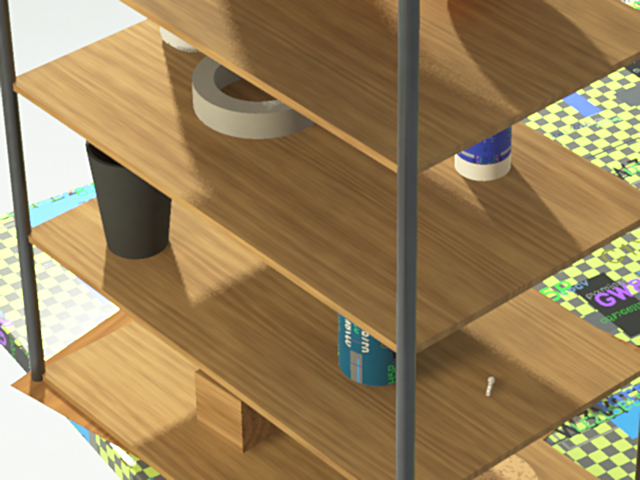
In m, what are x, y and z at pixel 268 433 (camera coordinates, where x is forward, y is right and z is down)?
(2.177, -0.045, 0.168)

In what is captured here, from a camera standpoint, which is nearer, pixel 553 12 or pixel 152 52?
pixel 553 12

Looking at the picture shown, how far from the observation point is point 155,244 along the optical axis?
2128 mm

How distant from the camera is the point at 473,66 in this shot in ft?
5.876

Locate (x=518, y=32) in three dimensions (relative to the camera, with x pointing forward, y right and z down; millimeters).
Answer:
(1828, 145, -152)

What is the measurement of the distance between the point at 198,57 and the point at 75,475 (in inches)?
45.96

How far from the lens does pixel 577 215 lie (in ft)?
6.259

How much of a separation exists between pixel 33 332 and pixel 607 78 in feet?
2.473

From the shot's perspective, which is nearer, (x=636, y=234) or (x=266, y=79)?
(x=266, y=79)

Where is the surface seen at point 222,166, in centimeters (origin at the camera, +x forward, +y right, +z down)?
(196.8, -7.7, -5.8)

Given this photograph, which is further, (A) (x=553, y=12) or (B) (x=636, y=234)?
(B) (x=636, y=234)

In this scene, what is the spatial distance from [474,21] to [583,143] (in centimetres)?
73.7

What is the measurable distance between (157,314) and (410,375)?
1.157 ft

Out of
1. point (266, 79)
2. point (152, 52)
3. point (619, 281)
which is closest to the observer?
point (266, 79)

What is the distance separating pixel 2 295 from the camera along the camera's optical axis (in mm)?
2364

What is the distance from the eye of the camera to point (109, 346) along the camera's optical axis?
228.6 cm

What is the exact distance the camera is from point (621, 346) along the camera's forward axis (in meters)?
2.026

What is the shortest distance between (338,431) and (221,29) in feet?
1.095

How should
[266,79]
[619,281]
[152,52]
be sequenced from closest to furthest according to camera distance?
[266,79] < [152,52] < [619,281]

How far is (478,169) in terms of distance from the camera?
1942 millimetres

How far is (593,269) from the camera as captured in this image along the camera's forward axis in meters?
2.384

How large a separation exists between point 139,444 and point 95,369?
0.374 ft

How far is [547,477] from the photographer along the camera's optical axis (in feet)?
6.994
